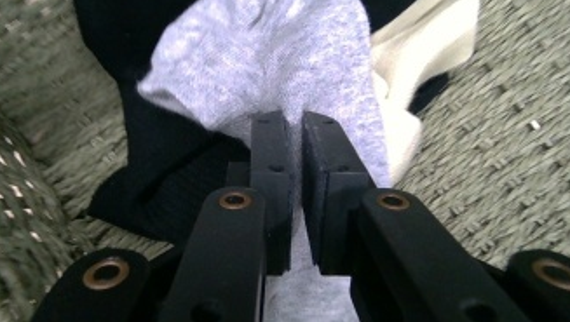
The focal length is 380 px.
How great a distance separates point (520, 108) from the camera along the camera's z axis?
16.8 centimetres

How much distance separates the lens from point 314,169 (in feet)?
0.30

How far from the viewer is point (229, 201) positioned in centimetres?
7.8

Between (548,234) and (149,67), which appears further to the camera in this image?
(548,234)

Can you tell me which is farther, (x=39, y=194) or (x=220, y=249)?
(x=39, y=194)

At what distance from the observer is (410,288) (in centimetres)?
5.8

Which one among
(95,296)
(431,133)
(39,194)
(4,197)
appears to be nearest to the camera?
(95,296)

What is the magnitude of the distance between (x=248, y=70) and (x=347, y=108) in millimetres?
37

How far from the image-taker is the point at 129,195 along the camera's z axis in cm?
13.6

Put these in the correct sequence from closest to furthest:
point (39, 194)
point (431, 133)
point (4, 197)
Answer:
point (4, 197) → point (39, 194) → point (431, 133)

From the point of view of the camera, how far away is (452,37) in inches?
5.50

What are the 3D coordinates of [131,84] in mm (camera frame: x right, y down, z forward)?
(-61, -30, 146)

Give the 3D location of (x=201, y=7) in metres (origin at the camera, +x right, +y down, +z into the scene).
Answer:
(-0.029, -0.053, 0.127)

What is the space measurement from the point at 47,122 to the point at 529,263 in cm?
17.4

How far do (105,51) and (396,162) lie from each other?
0.12 meters

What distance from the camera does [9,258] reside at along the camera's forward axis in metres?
0.11

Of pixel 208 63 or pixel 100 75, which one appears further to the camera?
pixel 100 75

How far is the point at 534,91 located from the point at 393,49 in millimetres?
78

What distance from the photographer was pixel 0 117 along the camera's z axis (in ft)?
0.48

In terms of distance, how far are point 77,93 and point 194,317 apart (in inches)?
5.61

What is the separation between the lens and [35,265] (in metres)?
0.11

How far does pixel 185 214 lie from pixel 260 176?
60 mm

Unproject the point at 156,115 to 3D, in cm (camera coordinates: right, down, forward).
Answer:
(-4.9, -1.7, 14.1)
